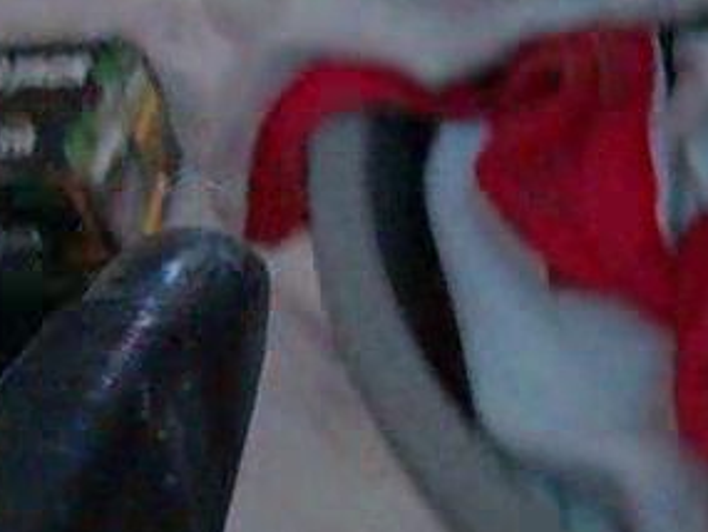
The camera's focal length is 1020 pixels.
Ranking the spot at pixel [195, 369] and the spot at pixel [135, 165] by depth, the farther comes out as the spot at pixel [135, 165].
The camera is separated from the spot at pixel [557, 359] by 23.5 cm.
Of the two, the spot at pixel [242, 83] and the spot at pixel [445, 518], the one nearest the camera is the spot at pixel [445, 518].
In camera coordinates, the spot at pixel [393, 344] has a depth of 23.0 cm.
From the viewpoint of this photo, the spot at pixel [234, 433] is 9.7 cm away.
